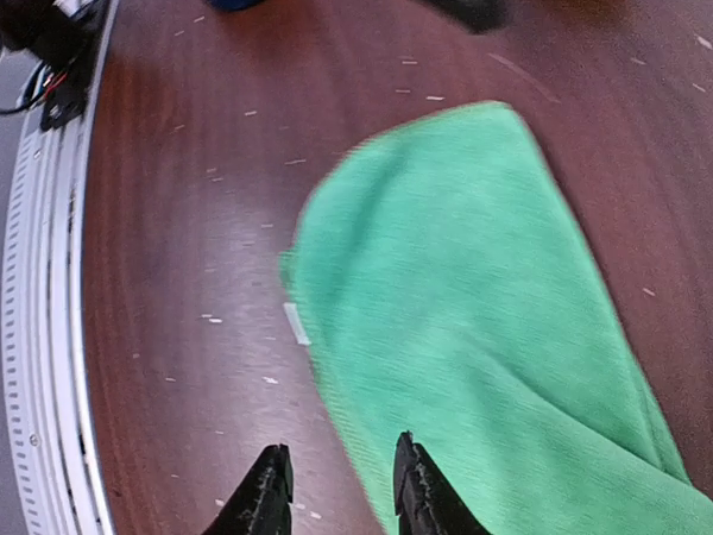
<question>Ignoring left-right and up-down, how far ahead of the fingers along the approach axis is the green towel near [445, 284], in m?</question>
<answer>0.104</answer>
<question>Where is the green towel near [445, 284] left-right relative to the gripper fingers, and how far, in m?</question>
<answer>right: 0.049</answer>
